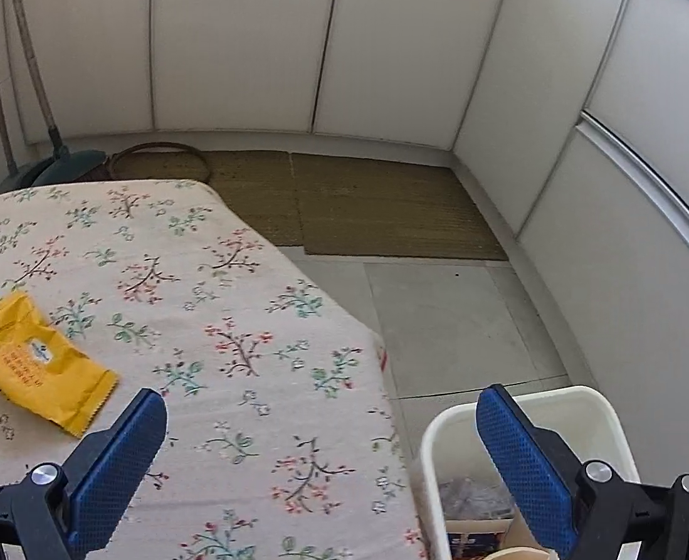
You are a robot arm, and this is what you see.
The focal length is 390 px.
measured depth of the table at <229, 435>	24 cm.
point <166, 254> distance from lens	34 cm.
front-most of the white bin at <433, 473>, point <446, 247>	The white bin at <433, 473>.
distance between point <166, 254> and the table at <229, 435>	19 cm.
